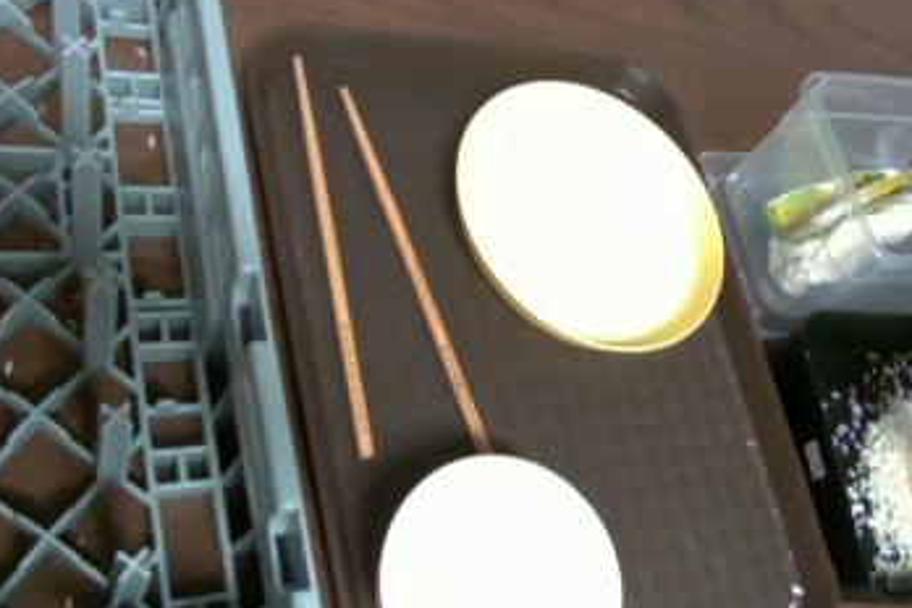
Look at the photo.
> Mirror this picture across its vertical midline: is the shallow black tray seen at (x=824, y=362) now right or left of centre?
Left
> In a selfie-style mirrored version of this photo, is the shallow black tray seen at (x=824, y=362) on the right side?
No
